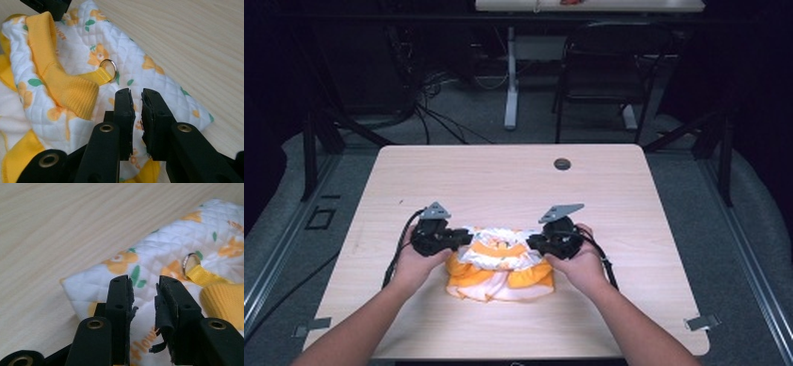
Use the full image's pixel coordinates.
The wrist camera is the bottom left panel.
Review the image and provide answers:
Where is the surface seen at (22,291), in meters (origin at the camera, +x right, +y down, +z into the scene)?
(-0.075, 0.013, 0.155)

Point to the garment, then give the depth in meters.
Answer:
(228,287), 0.093 meters

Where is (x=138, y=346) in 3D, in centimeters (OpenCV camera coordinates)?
(0.9, 3.7, 10.3)

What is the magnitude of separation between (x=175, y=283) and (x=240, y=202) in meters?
0.235

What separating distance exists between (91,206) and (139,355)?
0.165 metres

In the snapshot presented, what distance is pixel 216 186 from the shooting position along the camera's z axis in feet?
0.910

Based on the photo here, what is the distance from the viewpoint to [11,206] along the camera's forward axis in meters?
0.202

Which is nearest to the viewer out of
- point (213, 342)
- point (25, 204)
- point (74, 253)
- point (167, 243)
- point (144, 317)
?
point (213, 342)

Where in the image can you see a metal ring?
(189, 262)

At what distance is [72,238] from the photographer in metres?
0.191

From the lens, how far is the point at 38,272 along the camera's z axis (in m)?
0.166

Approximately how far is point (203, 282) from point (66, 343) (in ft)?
0.373

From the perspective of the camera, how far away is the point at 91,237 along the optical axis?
195mm

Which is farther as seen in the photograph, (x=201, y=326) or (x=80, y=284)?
(x=80, y=284)

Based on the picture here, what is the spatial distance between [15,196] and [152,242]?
15.1 centimetres

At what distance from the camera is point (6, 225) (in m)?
0.188

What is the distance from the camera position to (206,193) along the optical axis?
0.264 m

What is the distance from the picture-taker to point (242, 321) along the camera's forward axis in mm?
92

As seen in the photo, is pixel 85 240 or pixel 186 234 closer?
pixel 186 234
